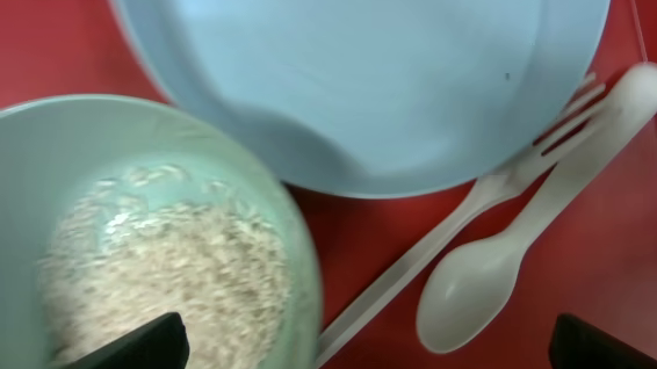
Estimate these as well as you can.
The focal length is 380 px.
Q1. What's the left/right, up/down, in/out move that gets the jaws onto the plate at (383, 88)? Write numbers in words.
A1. right by one centimetre, then up by four centimetres, then forward by nine centimetres

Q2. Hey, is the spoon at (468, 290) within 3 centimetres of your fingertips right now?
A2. no

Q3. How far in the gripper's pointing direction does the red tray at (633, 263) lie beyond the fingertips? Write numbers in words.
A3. eight centimetres

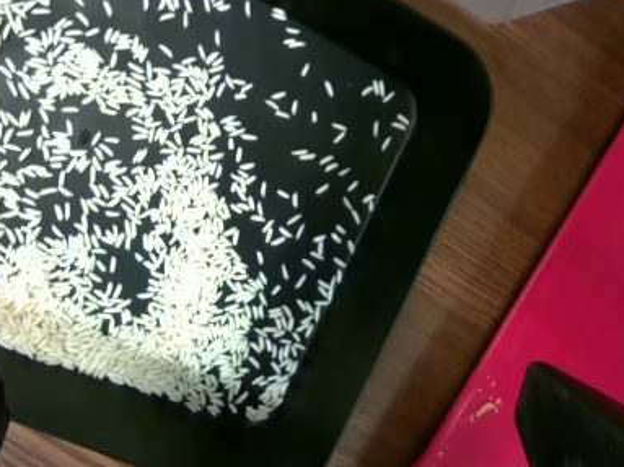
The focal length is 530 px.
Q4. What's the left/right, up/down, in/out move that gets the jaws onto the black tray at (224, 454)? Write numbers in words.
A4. left by two centimetres, then down by eleven centimetres, then forward by seven centimetres

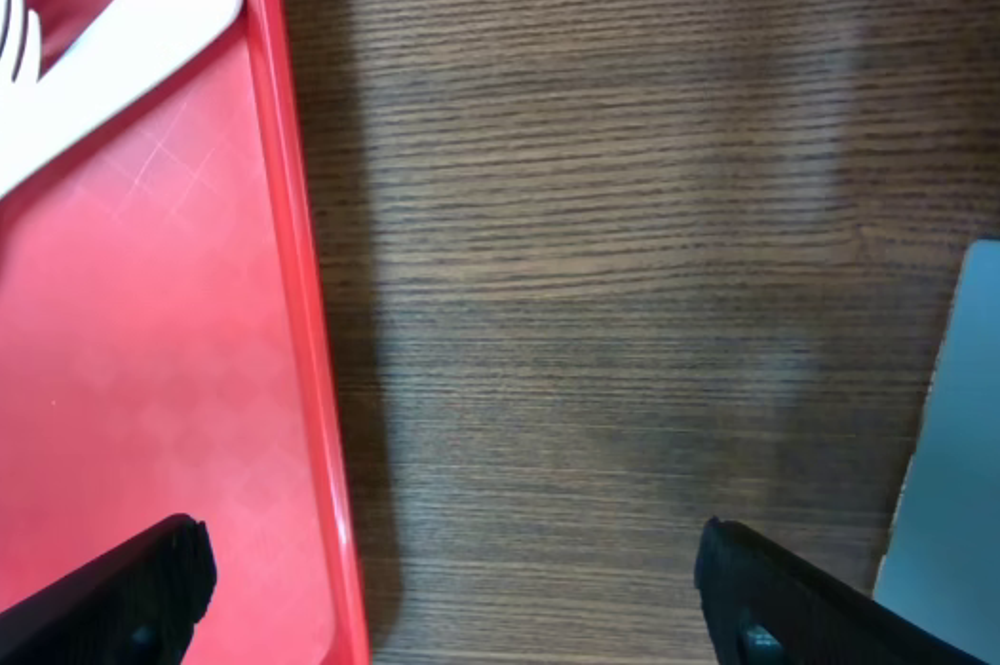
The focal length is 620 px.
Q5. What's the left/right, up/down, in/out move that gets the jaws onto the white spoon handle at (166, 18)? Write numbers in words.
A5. left by seven centimetres, then up by eight centimetres, then forward by nine centimetres

